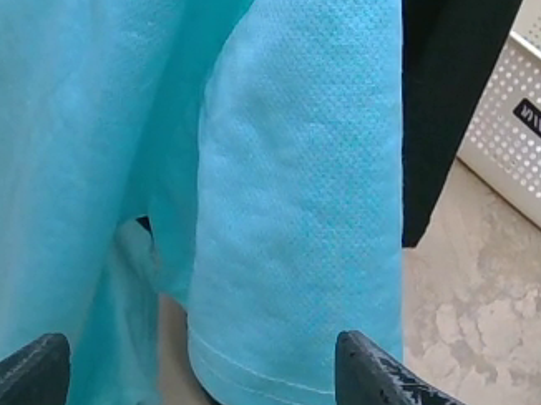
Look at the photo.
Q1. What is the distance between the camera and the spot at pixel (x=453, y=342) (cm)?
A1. 58.1 centimetres

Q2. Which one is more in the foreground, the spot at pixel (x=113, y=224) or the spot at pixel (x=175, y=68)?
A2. the spot at pixel (x=175, y=68)

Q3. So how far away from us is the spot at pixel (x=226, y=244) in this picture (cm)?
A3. 18.5 centimetres

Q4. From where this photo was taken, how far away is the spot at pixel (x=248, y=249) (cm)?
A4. 18.1 centimetres

